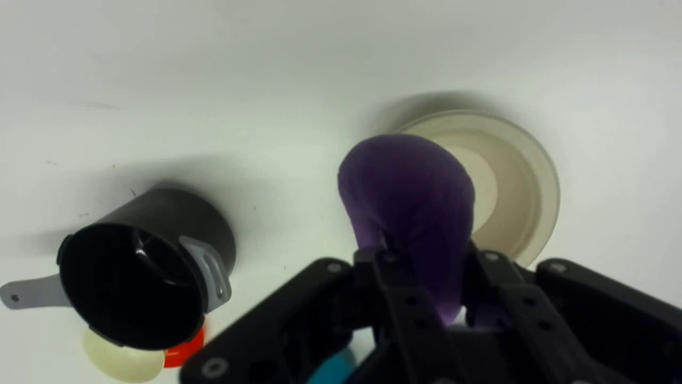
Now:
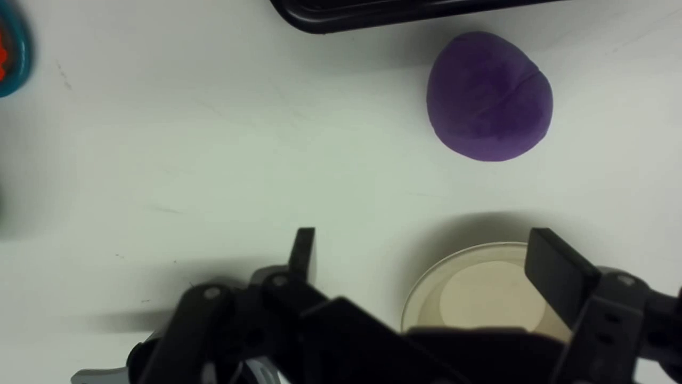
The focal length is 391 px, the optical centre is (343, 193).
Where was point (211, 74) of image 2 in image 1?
out of view
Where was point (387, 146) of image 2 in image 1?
[336, 15]
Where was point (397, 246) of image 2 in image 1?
[353, 133]
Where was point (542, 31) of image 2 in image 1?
out of view
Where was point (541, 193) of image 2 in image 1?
[498, 63]
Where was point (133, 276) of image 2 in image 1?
[67, 186]
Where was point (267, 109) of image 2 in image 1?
out of view
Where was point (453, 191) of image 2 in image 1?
[408, 64]
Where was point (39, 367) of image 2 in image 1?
out of view
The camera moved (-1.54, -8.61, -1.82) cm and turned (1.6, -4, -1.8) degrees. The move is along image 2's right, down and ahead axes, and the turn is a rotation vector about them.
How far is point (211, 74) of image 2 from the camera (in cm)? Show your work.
Same point in image 1: out of view, so can't triangulate
Depth ≈ 30.6 cm
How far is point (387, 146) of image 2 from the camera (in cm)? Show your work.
Same point in image 1: (336, 15)
Lens distortion: small
Corrected for the turn = (336, 15) rotated by (-1.6, 4, 1.8) degrees = (369, 28)
Shift in y = 28 - 146 = -118 px
Pixels from centre = 28 - 193 = -165 px
Depth = (focal length * move down - pixels from centre * move ahead) / shift = (391 * (-8.61) - (-165) * (-1.82)) / (-118) = (-3366.51 - 300.3) / (-118) = -3666.81 / (-118) = 31.1 cm
